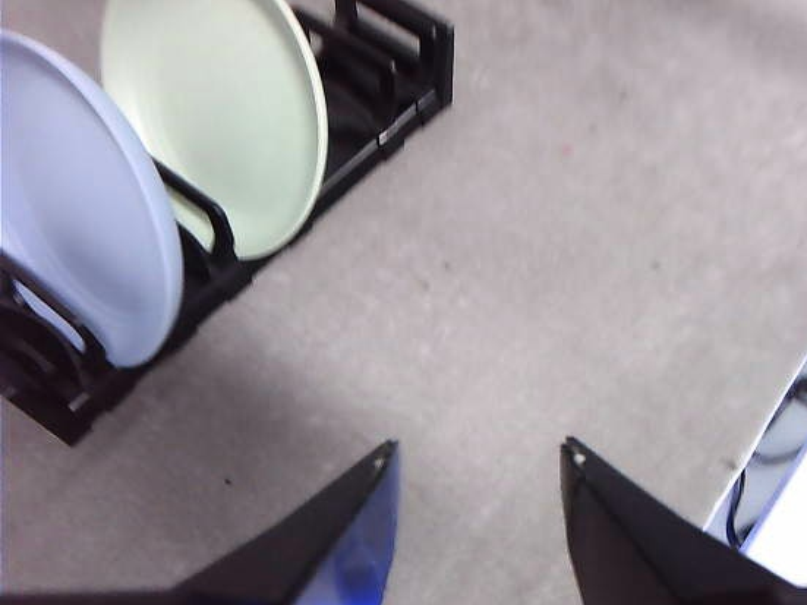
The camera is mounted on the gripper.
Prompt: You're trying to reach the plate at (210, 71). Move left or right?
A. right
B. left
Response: B.

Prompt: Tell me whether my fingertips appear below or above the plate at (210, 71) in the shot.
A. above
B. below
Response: B.

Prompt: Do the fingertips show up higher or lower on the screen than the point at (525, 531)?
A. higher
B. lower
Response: A.

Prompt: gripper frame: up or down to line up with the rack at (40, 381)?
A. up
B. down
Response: B.

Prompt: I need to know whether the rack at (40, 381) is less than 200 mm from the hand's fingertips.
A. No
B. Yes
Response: A.

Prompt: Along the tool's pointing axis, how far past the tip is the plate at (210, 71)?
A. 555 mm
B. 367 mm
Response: B.

